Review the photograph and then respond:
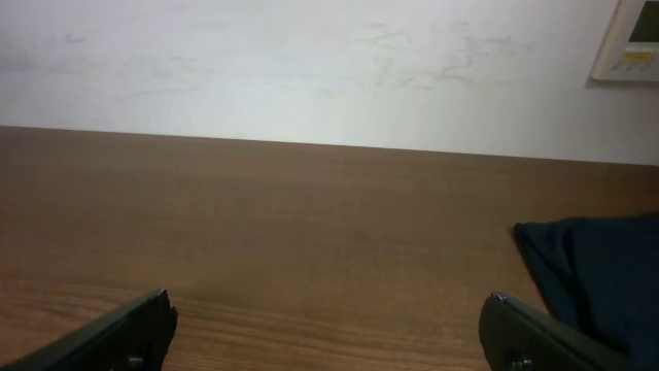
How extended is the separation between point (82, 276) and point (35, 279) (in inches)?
1.72

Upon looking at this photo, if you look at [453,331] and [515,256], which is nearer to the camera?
[453,331]

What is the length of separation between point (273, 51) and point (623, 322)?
1.833 ft

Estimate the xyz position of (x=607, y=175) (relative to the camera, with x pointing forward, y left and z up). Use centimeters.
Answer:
(54.0, -45.8, 1.4)

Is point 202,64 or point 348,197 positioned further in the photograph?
point 202,64

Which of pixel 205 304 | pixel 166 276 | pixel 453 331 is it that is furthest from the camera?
pixel 166 276

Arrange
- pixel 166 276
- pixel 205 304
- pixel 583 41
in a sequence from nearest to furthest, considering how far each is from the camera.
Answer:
pixel 205 304
pixel 166 276
pixel 583 41

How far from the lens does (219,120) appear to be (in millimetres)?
634

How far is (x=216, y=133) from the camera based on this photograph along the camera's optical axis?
647 mm

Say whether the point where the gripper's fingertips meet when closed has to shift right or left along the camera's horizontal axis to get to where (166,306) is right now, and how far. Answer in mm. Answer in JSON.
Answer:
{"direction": "left", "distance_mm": 44}

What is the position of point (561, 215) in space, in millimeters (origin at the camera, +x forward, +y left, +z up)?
(438, -311, -41)

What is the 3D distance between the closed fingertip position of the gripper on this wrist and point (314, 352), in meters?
0.198

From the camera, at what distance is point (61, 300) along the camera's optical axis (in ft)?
1.010

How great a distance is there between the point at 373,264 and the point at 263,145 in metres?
0.357

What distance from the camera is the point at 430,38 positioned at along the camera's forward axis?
528 millimetres

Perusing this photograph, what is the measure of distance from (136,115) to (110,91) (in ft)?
0.202

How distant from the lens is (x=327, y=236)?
0.395m

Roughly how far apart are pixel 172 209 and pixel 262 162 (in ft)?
0.567

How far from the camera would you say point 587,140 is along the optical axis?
1.865 feet

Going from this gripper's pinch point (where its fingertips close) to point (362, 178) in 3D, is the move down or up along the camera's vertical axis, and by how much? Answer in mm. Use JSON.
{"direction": "up", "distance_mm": 44}

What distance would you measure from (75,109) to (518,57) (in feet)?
2.668

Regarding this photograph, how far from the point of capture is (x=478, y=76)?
54.6 cm

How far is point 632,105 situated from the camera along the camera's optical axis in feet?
1.749

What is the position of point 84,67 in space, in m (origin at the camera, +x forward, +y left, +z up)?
(0.614, 0.448, 0.217)

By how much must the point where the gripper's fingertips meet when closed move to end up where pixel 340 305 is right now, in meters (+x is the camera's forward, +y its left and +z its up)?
(0.212, -0.013, -0.076)

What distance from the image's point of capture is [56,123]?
0.677 m

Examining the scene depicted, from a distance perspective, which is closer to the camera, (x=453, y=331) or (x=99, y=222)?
(x=453, y=331)
